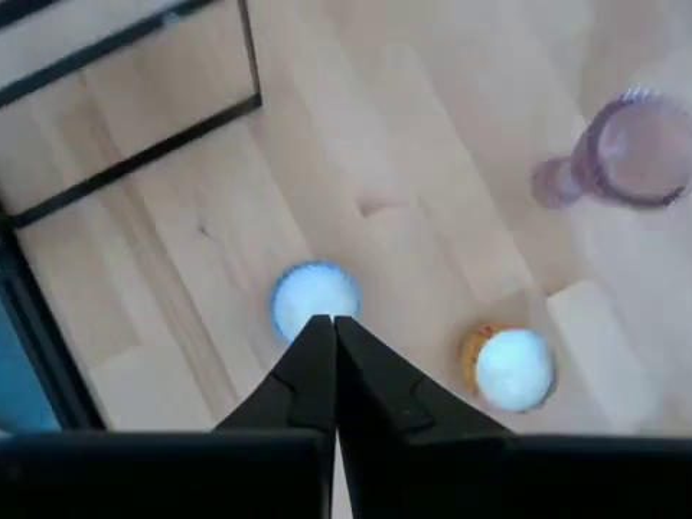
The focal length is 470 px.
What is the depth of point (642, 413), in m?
0.347
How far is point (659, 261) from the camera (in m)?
0.353
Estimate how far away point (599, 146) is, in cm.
26.7
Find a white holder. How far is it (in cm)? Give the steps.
Pixel: (316, 294)
Endpoints: (271, 312), (353, 281)
Size in the image = sqrt((353 - 271)^2 + (312 - 281)^2) = 88 px
Real size: about 5.9 cm
Depth = focal length * real size / size in the image = 470 * 5.9 / 88 = 31.5 cm
